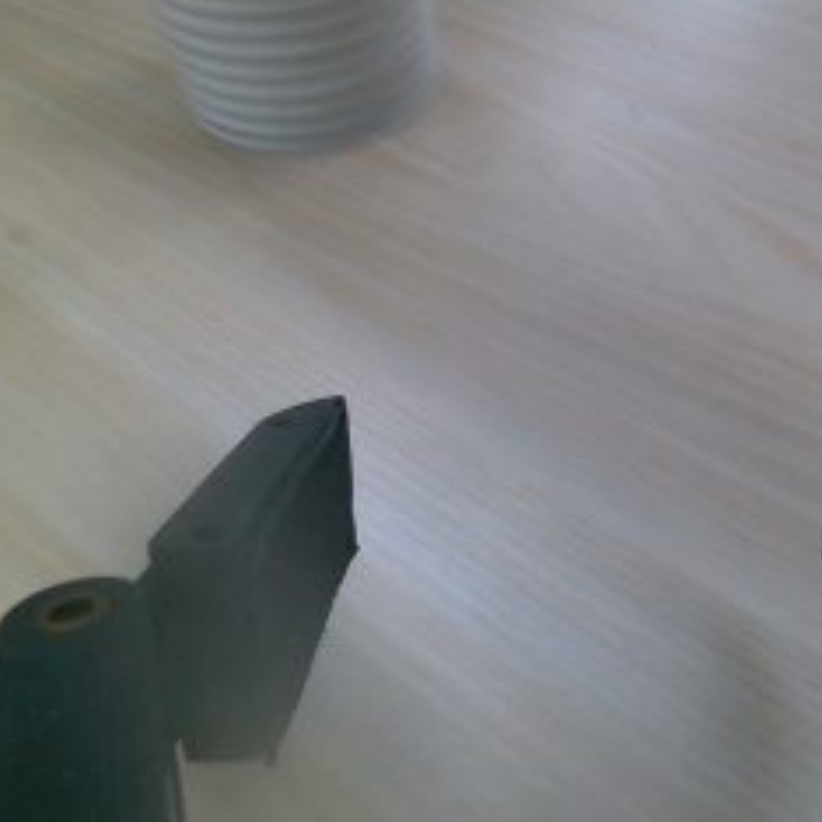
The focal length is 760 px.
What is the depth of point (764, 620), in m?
0.13
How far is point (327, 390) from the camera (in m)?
0.16
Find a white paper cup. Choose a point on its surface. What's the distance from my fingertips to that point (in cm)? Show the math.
Where the fingertips would meet: at (583, 446), depth ≈ 11.2 cm
White paper cup: at (306, 57), depth ≈ 18.0 cm
Ahead = object depth - fingertip depth = 18.0 - 11.2 = 6.8 cm
Right of the fingertips ≈ -6.0 cm
Down from the fingertips ≈ -8.8 cm
Total distance = √(ahead² + right² + down²) = √(6.8² + (-6.0)² + (-8.8)²) = 12.6 cm
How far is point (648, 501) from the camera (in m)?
0.14
